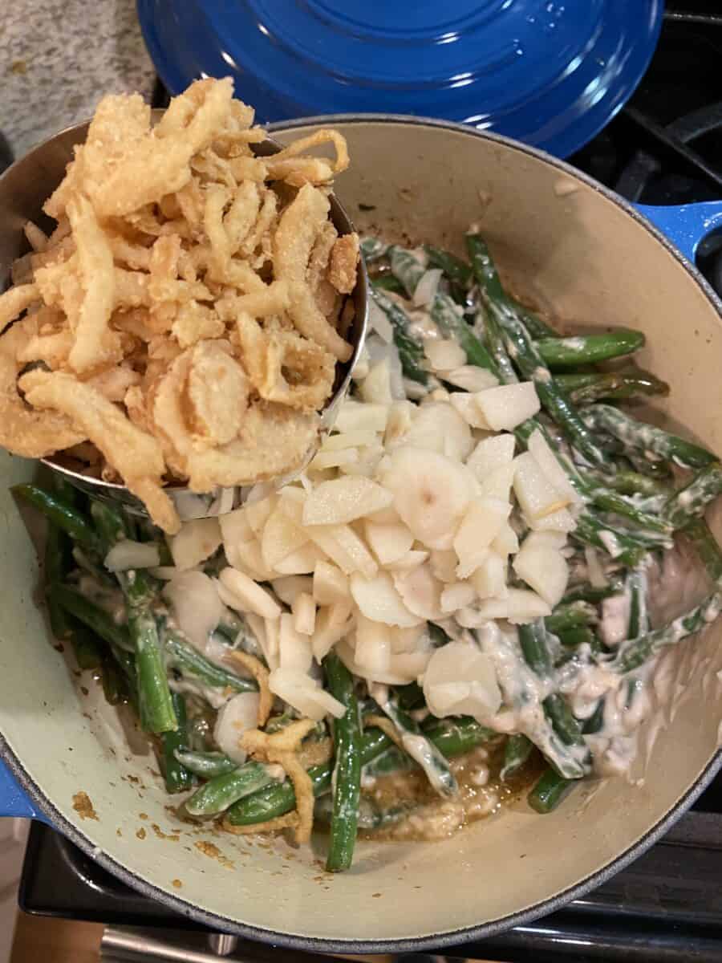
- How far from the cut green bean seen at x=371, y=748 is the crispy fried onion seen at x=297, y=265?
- 0.146 m.
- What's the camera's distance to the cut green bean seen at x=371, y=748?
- 0.344 m.
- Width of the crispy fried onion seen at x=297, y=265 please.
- 0.007 m.
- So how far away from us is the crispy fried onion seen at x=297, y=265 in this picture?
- 0.280 m.
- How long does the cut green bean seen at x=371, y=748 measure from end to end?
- 0.078 m.
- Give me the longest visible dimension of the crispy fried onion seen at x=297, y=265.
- 0.041 m.
